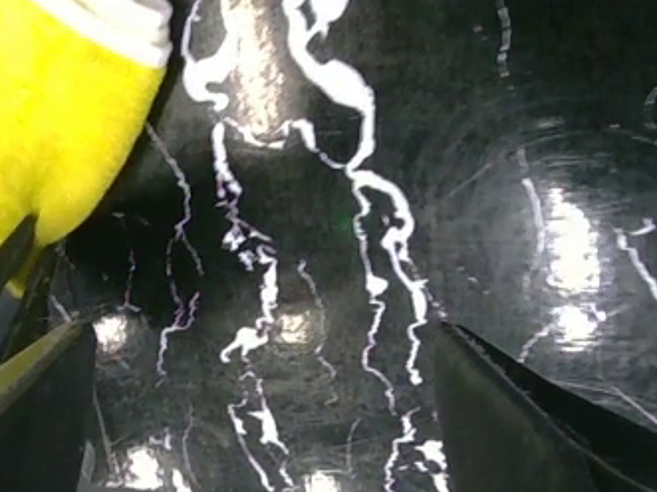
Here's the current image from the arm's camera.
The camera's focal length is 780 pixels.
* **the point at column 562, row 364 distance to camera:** 0.266 m
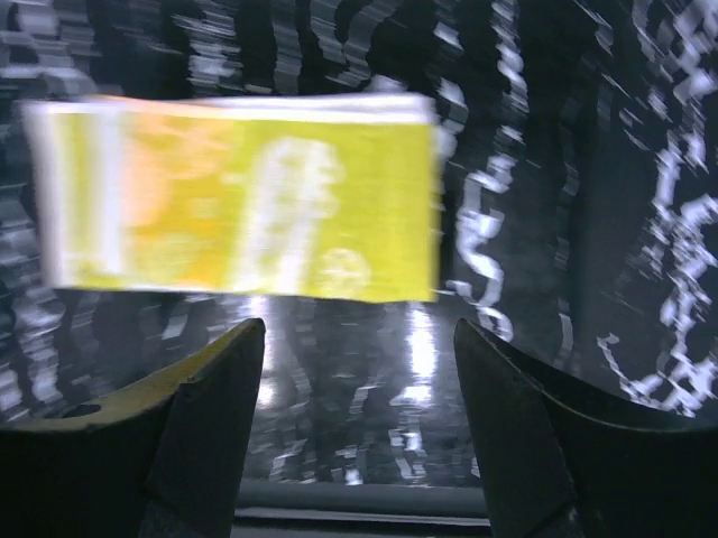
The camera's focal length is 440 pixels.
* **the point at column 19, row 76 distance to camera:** 0.289 m
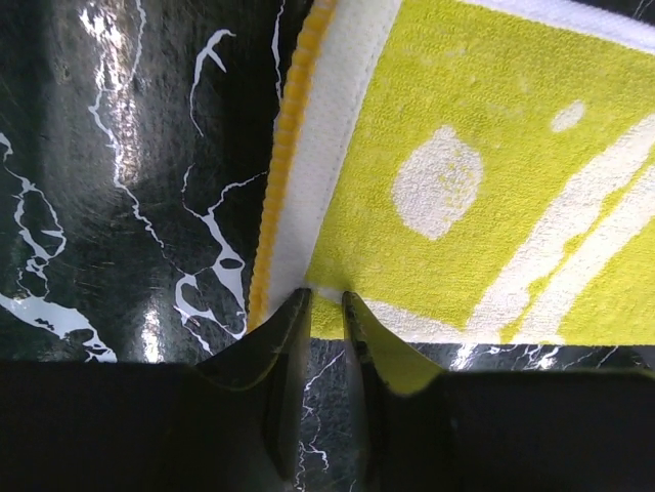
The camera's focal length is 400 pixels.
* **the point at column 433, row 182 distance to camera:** 0.125 m
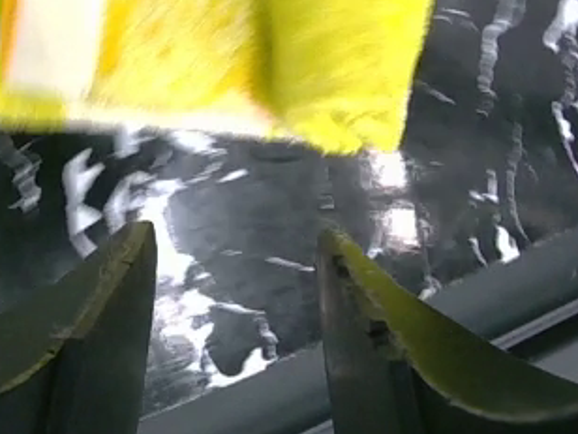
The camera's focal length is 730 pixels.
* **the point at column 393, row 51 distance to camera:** 0.199 m
